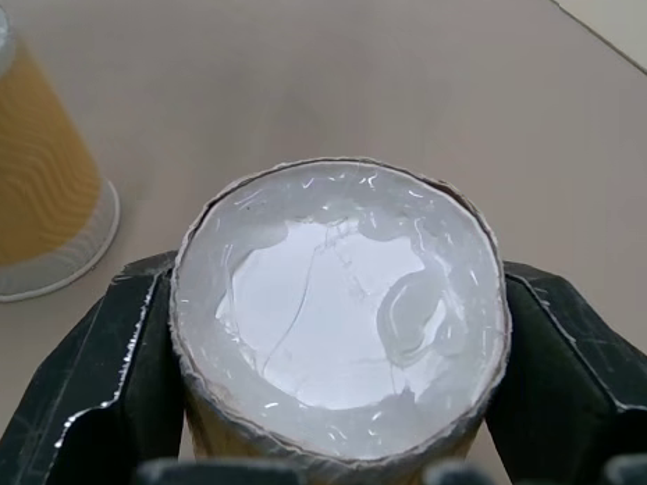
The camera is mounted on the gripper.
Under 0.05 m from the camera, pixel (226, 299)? No.
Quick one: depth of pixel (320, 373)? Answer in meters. 0.074 m.
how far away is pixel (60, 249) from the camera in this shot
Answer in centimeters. 17.9 cm.
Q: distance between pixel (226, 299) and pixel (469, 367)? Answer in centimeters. 3.5 cm.
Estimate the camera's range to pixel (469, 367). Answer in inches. 2.9 in.
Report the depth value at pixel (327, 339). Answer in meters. 0.077 m.
